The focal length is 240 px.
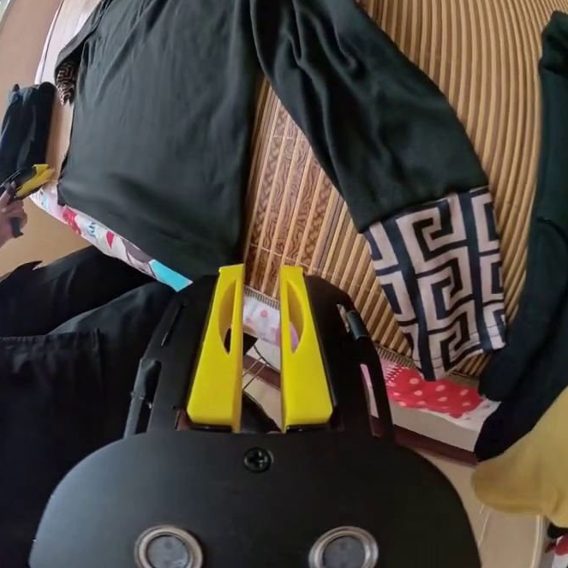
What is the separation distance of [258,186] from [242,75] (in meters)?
0.082

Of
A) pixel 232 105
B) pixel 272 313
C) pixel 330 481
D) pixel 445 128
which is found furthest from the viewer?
pixel 272 313

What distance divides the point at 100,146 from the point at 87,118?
2.75 inches

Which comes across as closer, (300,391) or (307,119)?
(300,391)

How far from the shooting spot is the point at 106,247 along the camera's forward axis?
0.837ft

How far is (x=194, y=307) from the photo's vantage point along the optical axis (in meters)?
0.088

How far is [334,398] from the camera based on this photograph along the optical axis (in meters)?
0.066

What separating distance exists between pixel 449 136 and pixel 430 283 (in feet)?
0.255

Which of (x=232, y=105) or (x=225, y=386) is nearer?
(x=225, y=386)

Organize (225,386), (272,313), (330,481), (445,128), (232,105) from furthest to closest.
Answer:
(272,313) → (232,105) → (445,128) → (225,386) → (330,481)

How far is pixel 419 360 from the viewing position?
0.438 ft

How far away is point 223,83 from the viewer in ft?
0.435

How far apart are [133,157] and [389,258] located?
0.243 metres

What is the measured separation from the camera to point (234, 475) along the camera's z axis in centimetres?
4.2

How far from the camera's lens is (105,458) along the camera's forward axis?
0.037m

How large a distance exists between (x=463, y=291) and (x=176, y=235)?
21.5cm

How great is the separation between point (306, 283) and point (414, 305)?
66 millimetres

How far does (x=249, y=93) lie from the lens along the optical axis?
0.131 m

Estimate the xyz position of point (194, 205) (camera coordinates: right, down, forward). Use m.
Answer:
(-0.071, -0.063, 0.176)

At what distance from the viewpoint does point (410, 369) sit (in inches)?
6.80

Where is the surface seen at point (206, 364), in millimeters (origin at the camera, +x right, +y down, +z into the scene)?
(-24, 26, 70)

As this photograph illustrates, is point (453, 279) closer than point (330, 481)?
No

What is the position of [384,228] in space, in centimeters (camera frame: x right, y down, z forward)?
(5.2, -2.8, 11.7)
